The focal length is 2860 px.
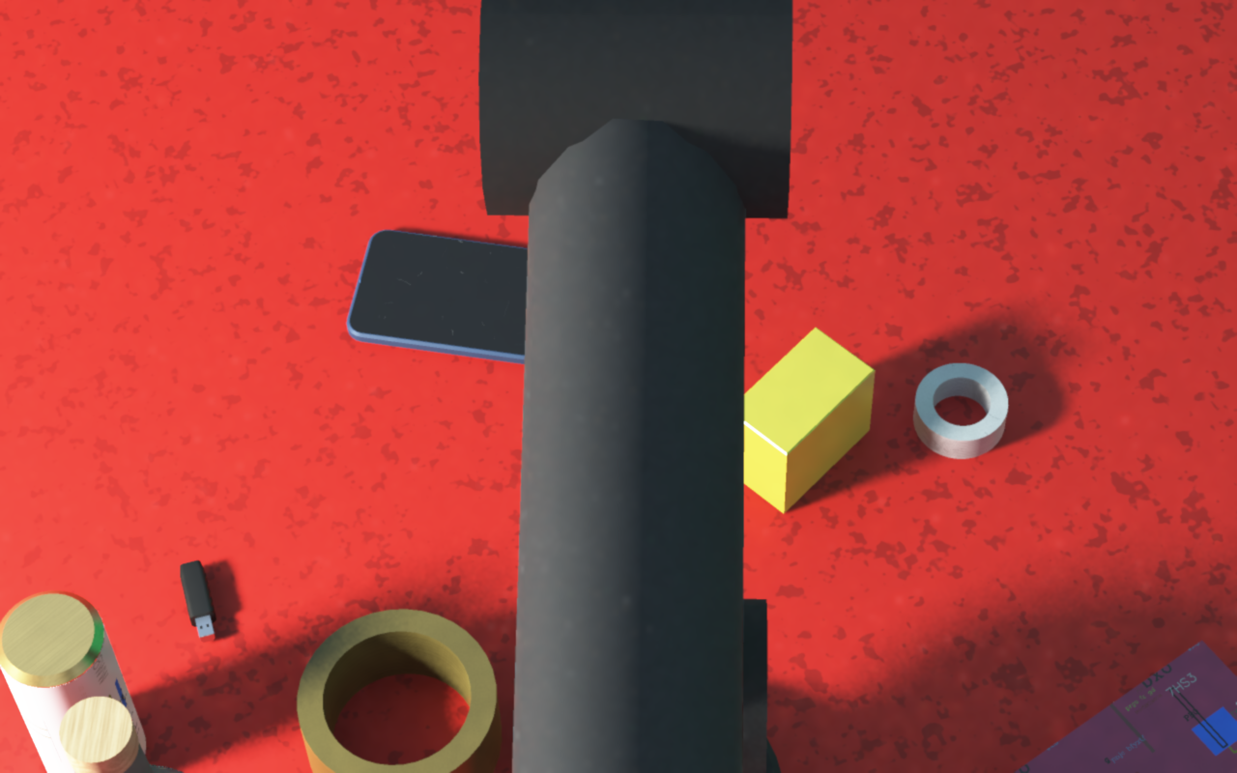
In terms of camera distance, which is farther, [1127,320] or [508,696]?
[1127,320]

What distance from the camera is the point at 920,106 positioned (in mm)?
1716

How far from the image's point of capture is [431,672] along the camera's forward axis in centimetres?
151.1

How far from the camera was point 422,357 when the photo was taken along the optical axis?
1.627m

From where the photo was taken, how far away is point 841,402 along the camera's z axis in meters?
1.530

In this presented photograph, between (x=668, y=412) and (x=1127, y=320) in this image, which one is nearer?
(x=668, y=412)

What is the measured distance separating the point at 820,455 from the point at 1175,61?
371 millimetres

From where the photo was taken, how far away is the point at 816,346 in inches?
61.00

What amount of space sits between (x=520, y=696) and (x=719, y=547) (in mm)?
82

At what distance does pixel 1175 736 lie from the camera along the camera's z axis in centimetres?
147.1

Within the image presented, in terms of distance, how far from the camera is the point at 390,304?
1637mm

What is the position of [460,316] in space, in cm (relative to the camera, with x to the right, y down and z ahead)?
(-9.0, -4.0, 163.1)

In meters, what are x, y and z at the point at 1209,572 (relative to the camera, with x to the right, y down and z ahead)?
(0.319, 0.100, 1.539)

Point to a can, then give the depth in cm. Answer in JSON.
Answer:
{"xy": [59, 666], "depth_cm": 137.4}

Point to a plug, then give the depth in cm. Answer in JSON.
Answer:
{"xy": [198, 599], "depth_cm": 153.0}

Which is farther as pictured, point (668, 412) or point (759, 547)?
point (759, 547)

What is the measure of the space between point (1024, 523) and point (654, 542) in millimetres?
660

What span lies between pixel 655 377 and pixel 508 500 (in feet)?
2.070

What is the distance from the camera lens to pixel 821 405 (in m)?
1.529
